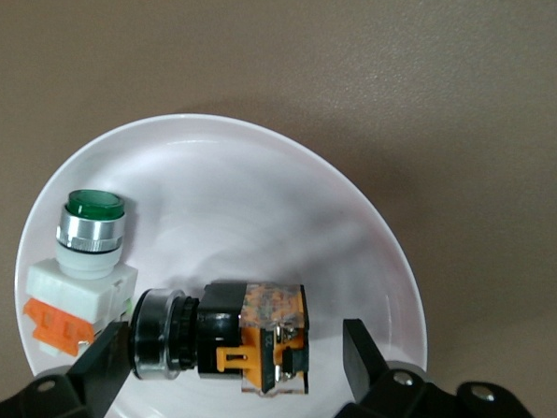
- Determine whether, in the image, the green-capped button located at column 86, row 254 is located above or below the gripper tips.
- In the image, the green-capped button located at column 86, row 254 is above the gripper tips.
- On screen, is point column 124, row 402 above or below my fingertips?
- Point column 124, row 402 appears below the fingertips in the photo.
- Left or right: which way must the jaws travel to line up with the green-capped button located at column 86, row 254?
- left
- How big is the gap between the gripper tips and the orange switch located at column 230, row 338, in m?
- Estimated at 0.032 m.
